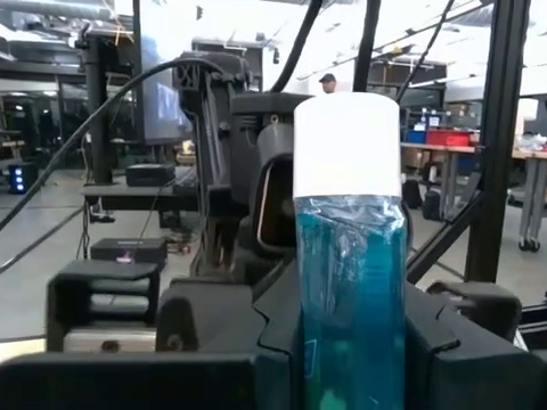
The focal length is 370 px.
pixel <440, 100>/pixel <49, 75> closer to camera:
pixel <440, 100>
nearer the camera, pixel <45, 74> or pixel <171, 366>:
pixel <171, 366>
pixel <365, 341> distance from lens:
7 cm
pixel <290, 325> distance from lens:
7 cm
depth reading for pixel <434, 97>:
410 cm
